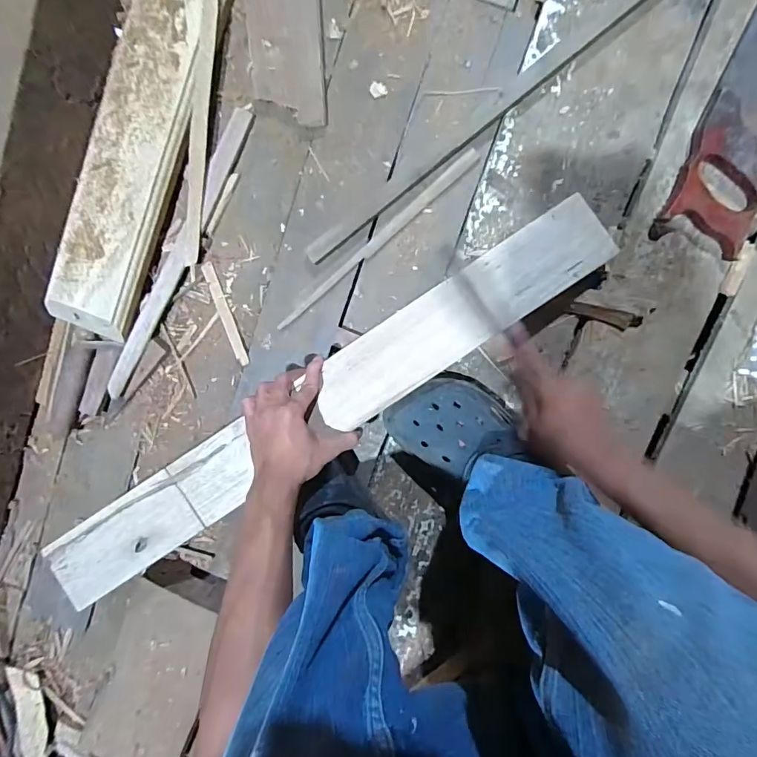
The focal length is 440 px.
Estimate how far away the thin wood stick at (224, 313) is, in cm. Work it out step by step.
Edges: (204, 261), (245, 366)
Physical size ~ 14.8 cm
Size in the image = sqrt((245 - 204)**2 + (366 - 261)**2) = 113 px
Distance = focal length * physical size / size in the image = 440 * 14.8 / 113 = 57.6 cm
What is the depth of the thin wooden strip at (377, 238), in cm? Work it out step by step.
Edges: (279, 330), (478, 151)
Physical size ~ 33.5 cm
Size in the image = sqrt((478 - 279)**2 + (330 - 151)**2) = 268 px
Distance = focal length * physical size / size in the image = 440 * 33.5 / 268 = 55.0 cm
